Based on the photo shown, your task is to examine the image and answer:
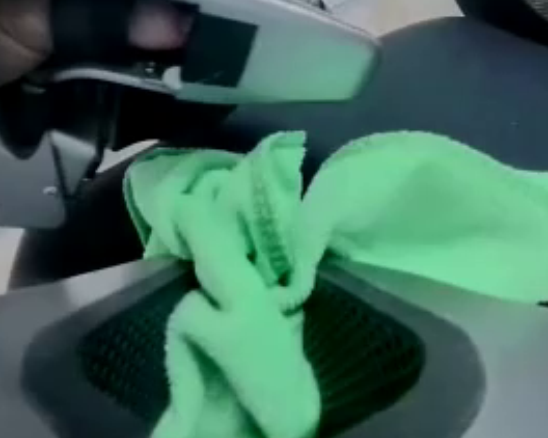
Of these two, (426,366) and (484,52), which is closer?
(426,366)

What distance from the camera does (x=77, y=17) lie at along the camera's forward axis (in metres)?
0.057

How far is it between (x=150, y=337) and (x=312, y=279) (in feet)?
0.171

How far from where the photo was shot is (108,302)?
0.076 meters

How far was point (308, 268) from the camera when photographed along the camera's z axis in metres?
0.105

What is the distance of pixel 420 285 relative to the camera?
9.1 centimetres

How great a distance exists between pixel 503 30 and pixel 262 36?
0.312 m

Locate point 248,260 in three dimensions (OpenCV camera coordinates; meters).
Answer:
(-0.008, 0.013, 0.103)

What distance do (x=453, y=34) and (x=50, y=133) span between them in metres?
0.311

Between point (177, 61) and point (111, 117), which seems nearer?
point (177, 61)

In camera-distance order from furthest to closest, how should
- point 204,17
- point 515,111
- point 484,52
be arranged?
point 484,52
point 515,111
point 204,17

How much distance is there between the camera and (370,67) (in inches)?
3.78

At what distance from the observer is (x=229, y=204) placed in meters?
0.104

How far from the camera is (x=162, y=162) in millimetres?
118

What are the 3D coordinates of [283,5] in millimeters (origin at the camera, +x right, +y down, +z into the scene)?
(3, -54, 67)

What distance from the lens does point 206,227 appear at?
0.102 m

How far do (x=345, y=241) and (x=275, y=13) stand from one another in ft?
0.253
